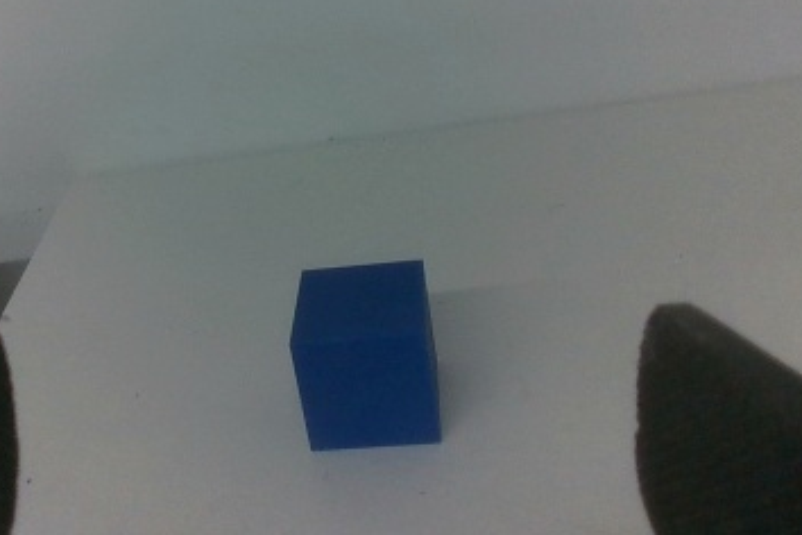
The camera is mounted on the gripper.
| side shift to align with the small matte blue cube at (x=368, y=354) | 24 mm right |
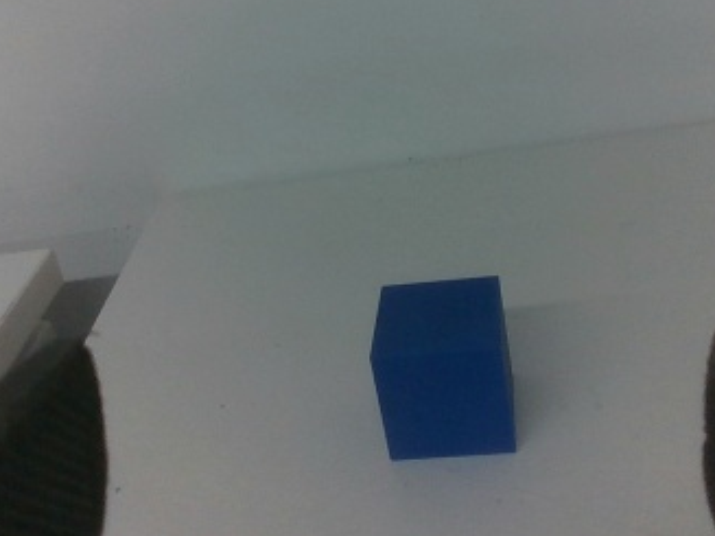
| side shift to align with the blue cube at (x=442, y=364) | 23 mm right |
